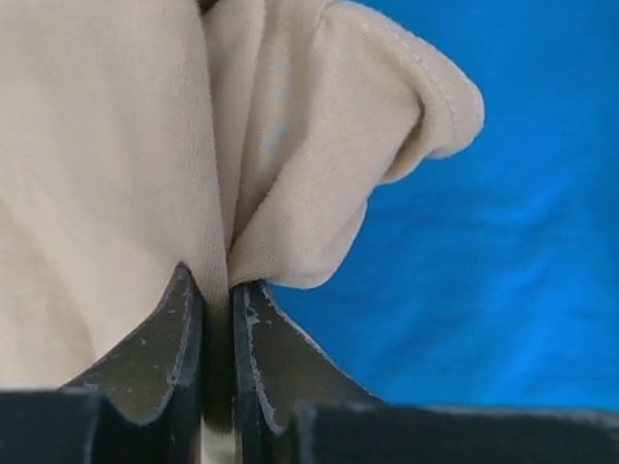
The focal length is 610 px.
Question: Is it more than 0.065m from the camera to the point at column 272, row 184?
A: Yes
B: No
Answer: A

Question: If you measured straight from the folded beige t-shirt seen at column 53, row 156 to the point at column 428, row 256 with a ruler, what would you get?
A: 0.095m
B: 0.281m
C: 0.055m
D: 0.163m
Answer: D

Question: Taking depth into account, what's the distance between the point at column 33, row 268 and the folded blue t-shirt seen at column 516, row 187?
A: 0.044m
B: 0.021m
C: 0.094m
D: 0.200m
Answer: D

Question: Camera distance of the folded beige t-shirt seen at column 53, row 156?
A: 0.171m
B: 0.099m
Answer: A

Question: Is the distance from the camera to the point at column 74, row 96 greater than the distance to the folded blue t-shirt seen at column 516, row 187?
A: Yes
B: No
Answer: B

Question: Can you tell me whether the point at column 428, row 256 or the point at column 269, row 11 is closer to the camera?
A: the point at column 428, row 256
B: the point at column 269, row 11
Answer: B

